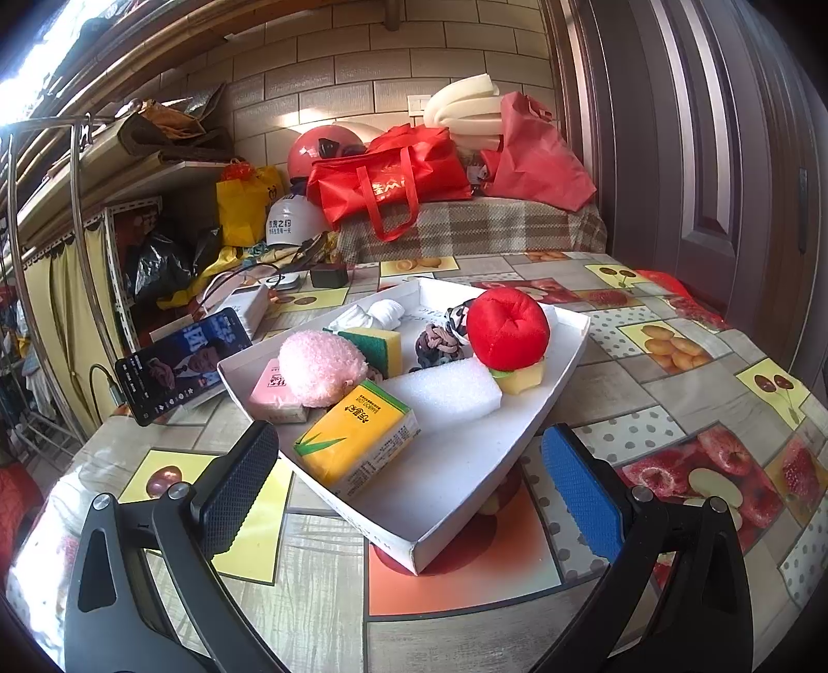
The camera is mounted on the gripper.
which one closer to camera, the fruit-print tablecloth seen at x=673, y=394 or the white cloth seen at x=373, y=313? fruit-print tablecloth
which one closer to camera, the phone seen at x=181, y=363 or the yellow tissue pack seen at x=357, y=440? yellow tissue pack
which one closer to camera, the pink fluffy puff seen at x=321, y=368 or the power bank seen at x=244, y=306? pink fluffy puff
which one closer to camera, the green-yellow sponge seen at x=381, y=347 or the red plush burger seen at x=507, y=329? red plush burger
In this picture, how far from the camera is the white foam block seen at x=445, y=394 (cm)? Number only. 23.3
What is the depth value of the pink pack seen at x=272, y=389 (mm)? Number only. 245
